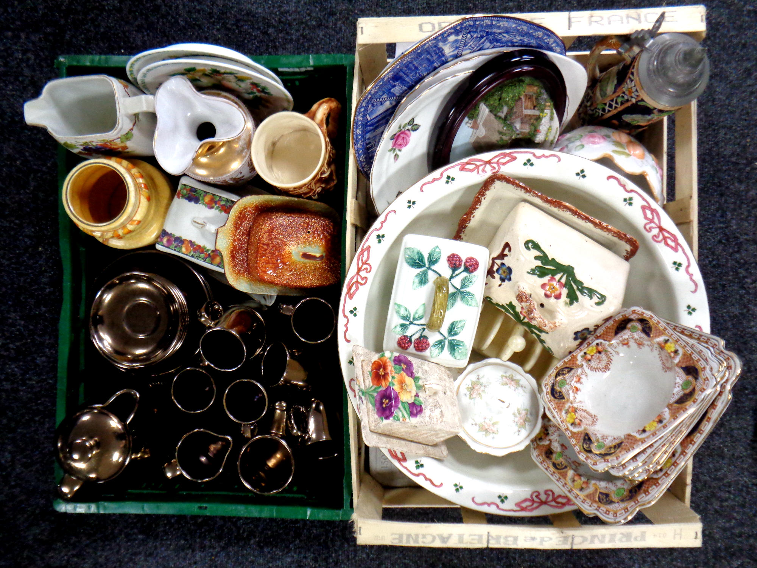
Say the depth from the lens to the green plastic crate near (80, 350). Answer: around 72.0 cm
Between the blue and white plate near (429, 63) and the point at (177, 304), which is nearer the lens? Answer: the blue and white plate near (429, 63)
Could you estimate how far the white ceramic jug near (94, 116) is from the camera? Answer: around 66.0 cm
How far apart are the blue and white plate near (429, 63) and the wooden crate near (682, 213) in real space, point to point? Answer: around 32.1 cm
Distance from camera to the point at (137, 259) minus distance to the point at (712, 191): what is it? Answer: around -19.7 cm
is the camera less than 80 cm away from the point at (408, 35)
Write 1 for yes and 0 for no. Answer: 1
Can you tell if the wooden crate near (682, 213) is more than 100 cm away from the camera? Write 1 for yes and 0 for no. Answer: 0
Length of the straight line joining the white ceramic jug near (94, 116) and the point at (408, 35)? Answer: around 39.4 cm
